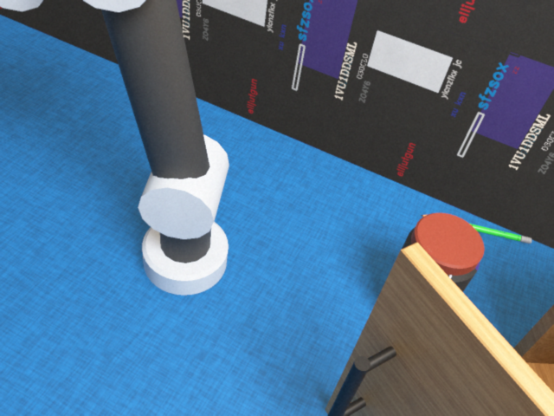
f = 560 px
What's the additional depth of the point at (543, 113) compared with the point at (410, 240)? (Unit: cm) No need to be exact. Answer in a sentence.

The point at (543, 113) is farther from the camera than the point at (410, 240) by 42 centimeters.

What's the additional depth of the point at (324, 156) compared with the point at (385, 403)? (Unit: cm) No need to be exact. Answer in a sentence.

The point at (324, 156) is farther from the camera than the point at (385, 403) by 35 centimeters.

What's the additional depth of the point at (297, 117) compared with the point at (412, 365)? (Unit: cm) No need to be exact. Answer in a sentence.

The point at (297, 117) is farther from the camera than the point at (412, 365) by 84 centimeters.

distance camera the point at (185, 172)
(Unit: cm) No need to be exact. Answer in a sentence.

Looking through the camera, the point at (185, 172) is about 49 centimeters away.

How long would a straight line from the point at (412, 365) to the point at (297, 117) be? (Unit: cm) No need to be exact. Answer in a sentence.

The direct distance between the point at (412, 365) and the point at (297, 117) works out to 89 centimeters.

Distance between the point at (543, 113) and the point at (385, 403) please
(Unit: cm) No need to be exact. Answer in a sentence.

In the real scene, the point at (543, 113) and the point at (385, 403) are separated by 72 centimeters, point to point.

